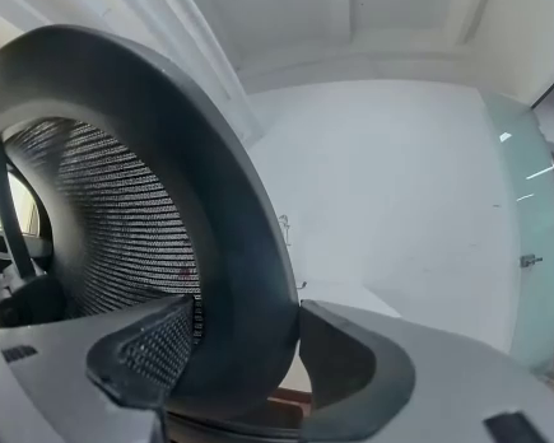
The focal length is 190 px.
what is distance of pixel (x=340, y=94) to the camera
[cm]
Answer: 138.8 centimetres
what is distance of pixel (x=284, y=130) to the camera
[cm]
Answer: 144.3 centimetres
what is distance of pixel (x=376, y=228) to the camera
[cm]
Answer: 119.5 centimetres
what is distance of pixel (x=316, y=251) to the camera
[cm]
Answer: 125.6 centimetres
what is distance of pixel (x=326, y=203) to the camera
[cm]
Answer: 128.9 centimetres
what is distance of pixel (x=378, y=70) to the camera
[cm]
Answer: 152.9 centimetres
